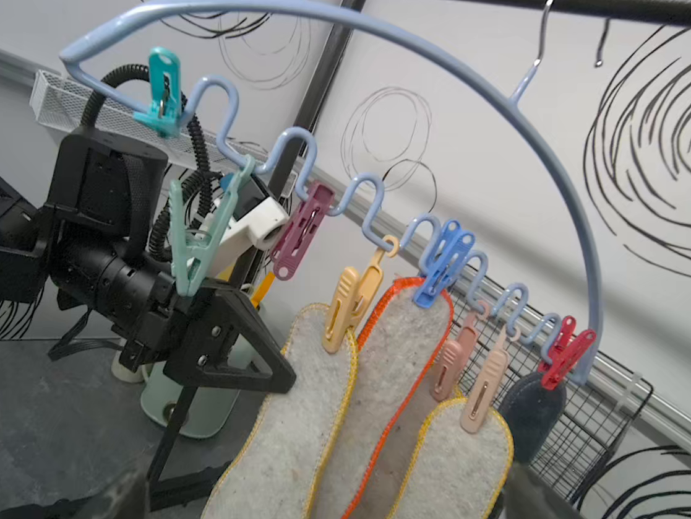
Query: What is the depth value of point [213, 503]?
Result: ~27.6 cm
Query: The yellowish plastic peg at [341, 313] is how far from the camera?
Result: ~26.9 cm
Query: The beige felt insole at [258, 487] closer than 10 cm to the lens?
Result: No
